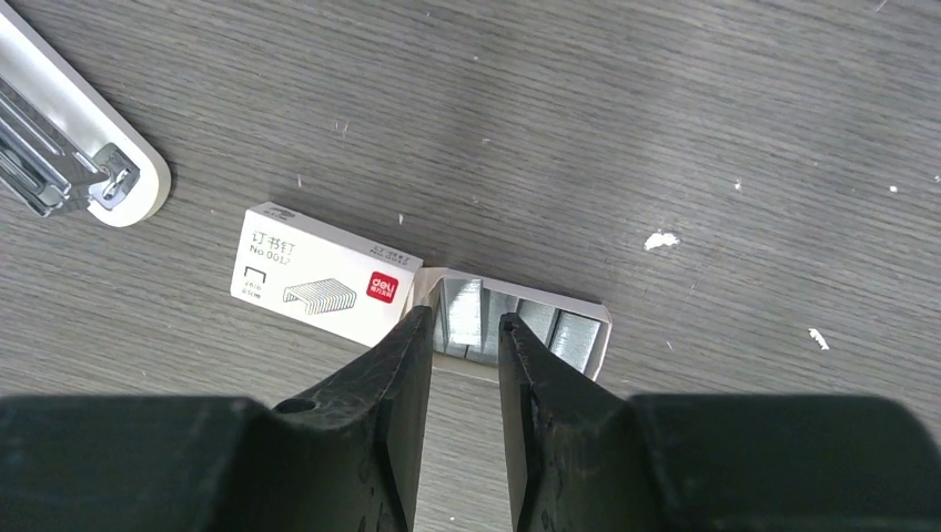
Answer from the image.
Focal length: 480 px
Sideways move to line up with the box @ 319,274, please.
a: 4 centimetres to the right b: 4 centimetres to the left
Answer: b
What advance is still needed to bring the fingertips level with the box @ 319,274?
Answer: 1 centimetre.
